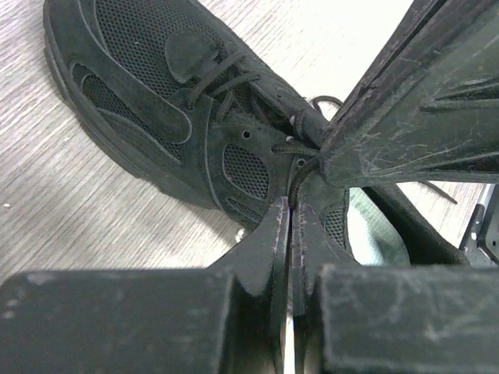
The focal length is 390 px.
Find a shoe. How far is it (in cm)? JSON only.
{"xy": [186, 108], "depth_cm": 18.6}
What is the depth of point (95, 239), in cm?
21.5
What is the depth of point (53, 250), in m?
0.204
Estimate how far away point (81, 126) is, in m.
0.218
